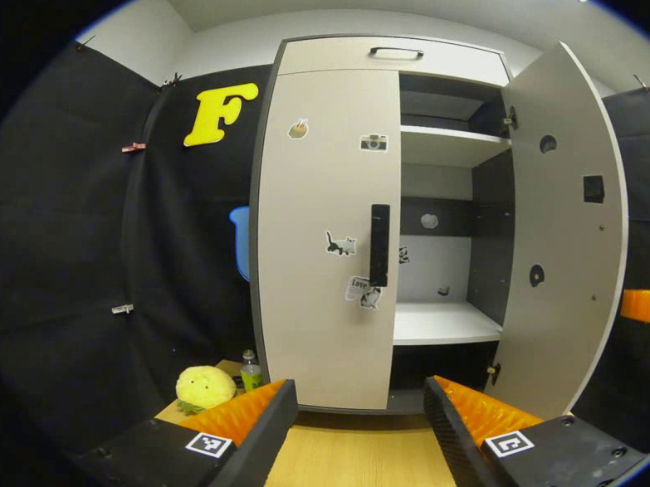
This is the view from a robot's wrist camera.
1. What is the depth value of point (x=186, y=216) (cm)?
Roughly 89.4 cm
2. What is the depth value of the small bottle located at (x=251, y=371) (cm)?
Roughly 62.1 cm
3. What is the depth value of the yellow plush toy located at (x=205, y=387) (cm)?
Roughly 57.8 cm
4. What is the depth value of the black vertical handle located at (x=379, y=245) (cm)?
Roughly 41.0 cm
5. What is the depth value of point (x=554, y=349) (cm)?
Roughly 24.8 cm
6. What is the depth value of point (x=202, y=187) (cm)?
Roughly 88.8 cm
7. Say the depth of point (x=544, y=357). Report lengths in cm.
Roughly 26.6 cm
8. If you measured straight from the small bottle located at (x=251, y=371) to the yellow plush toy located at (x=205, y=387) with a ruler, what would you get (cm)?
Roughly 15.3 cm
